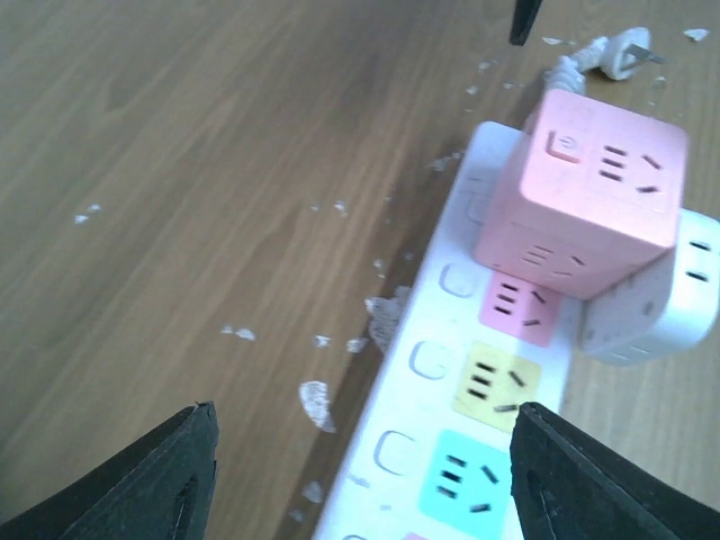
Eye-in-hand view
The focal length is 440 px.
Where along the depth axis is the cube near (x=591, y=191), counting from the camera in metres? 0.162 m
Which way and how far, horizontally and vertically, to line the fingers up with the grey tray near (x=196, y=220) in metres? no grey tray in view
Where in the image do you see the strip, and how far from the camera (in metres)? (x=388, y=450), 0.180 m
